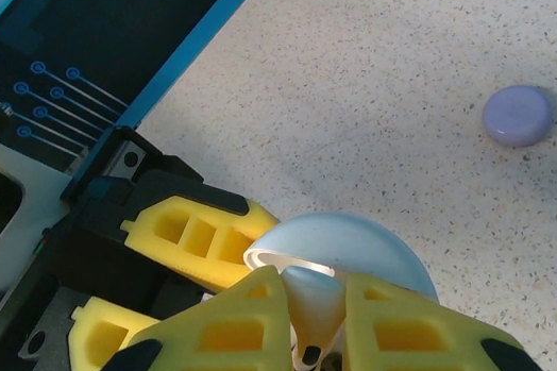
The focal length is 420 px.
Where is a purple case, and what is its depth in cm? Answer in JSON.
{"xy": [519, 114], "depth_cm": 31.0}
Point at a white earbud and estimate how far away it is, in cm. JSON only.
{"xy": [314, 316], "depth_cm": 9.1}
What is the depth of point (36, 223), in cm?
13.9
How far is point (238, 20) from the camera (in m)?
0.598
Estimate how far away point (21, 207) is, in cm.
13.4
